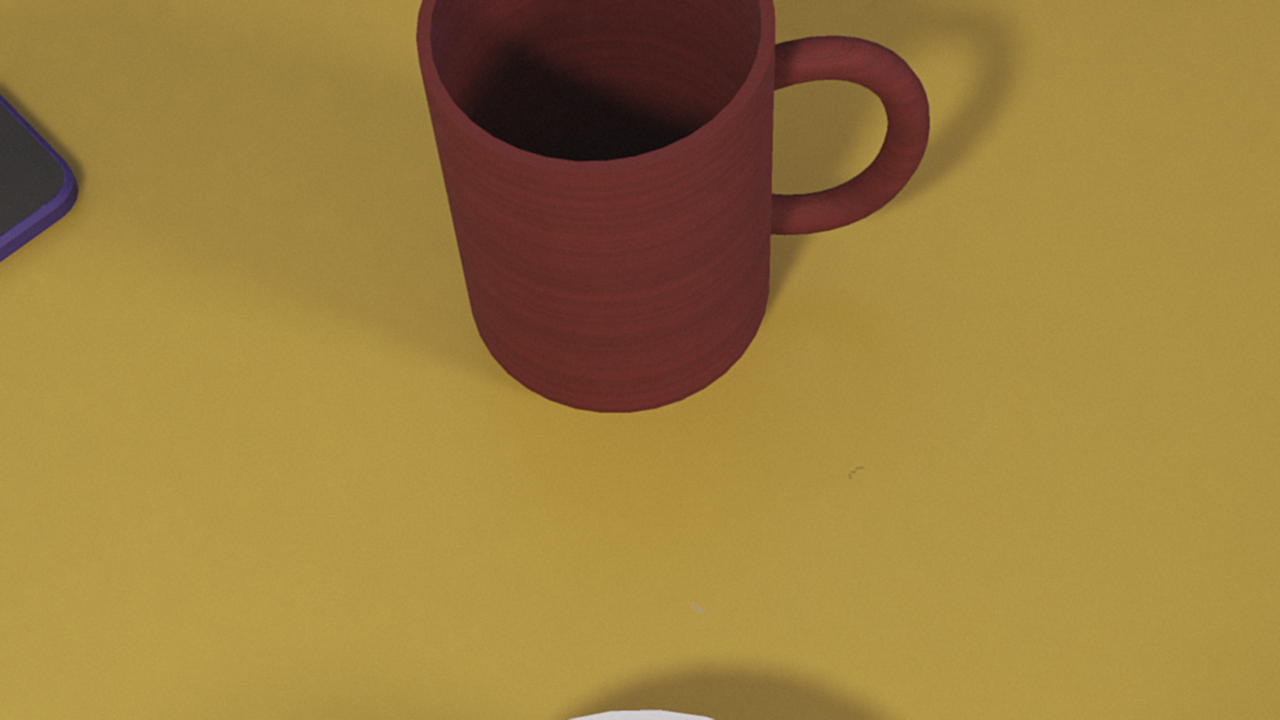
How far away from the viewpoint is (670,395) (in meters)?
0.53

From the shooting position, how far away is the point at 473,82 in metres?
0.51

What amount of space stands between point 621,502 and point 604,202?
0.318 feet

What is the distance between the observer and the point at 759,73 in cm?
45.2

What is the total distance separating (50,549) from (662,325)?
0.16 m

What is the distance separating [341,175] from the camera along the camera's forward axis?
0.57 m

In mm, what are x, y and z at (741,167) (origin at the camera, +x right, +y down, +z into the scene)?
(22, -42, 466)

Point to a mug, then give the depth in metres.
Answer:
(647, 230), 0.462 metres

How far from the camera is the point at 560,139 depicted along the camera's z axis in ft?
1.81

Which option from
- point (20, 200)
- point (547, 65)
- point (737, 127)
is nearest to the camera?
point (737, 127)

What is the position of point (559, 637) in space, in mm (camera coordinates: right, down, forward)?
(-19, 65, 504)

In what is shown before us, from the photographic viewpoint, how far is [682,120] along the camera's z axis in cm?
54.3

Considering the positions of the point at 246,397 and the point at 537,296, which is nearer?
the point at 537,296

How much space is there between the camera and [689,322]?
0.50 m

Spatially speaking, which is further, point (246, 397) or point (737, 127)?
point (246, 397)

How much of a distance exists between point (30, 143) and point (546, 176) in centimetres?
19.0

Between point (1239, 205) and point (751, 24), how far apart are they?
15.5 cm

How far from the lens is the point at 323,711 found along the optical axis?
1.631 feet
